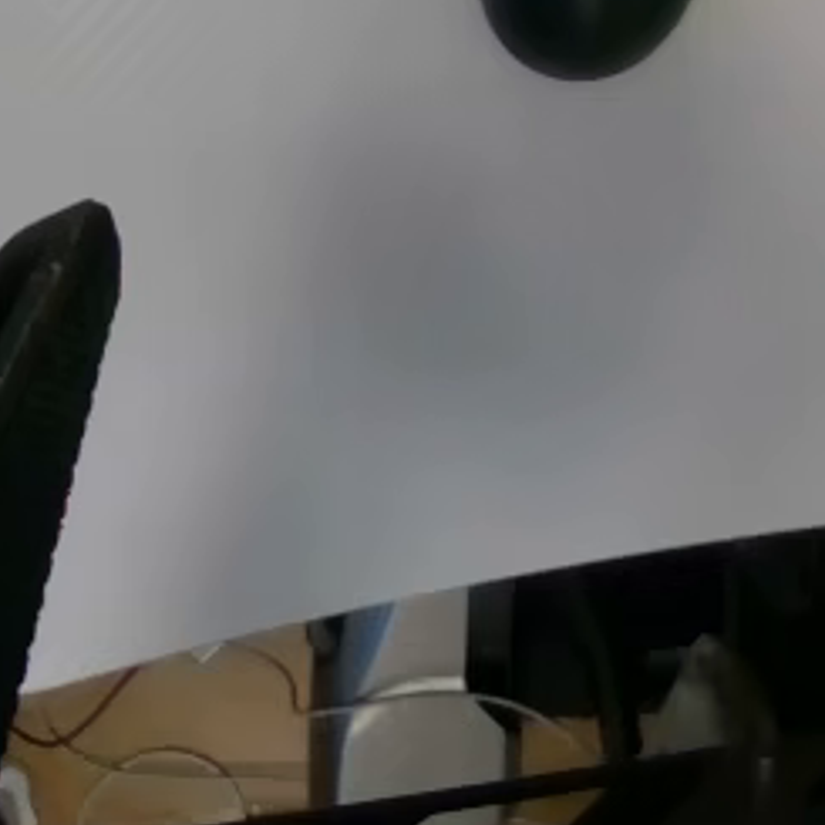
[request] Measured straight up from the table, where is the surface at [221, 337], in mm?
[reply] 0 millimeters
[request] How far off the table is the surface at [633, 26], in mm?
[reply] 25 millimeters
